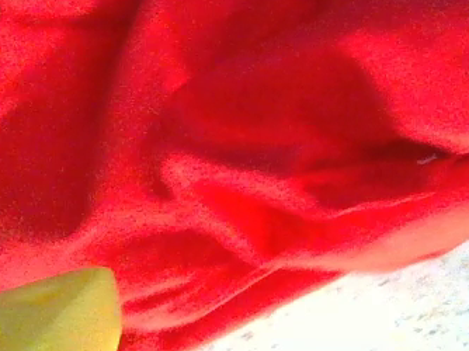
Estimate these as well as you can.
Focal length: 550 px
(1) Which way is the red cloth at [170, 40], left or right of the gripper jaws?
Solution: left
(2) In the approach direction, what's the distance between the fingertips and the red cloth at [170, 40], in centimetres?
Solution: 8.7cm
